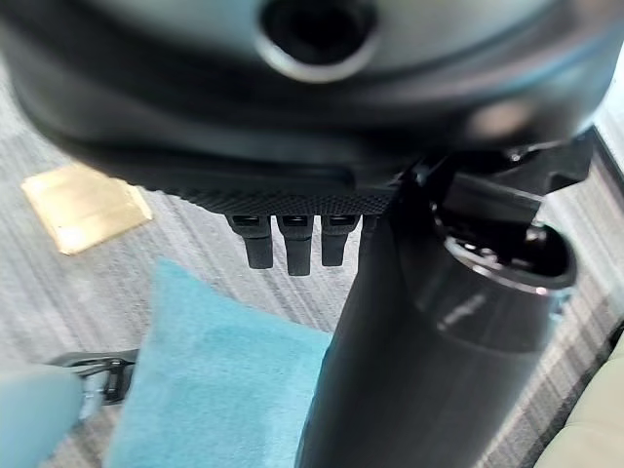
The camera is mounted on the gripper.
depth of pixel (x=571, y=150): 0.060 m
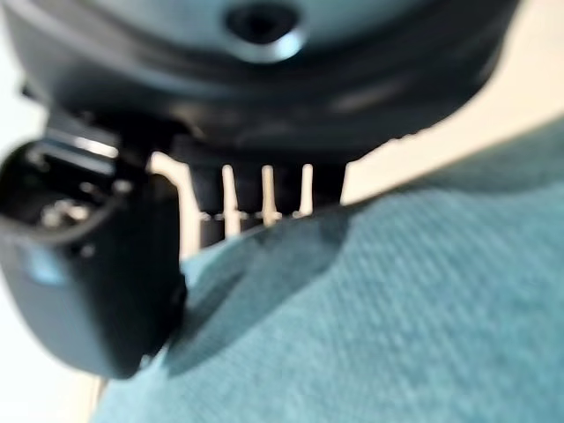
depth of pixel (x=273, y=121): 0.060 m
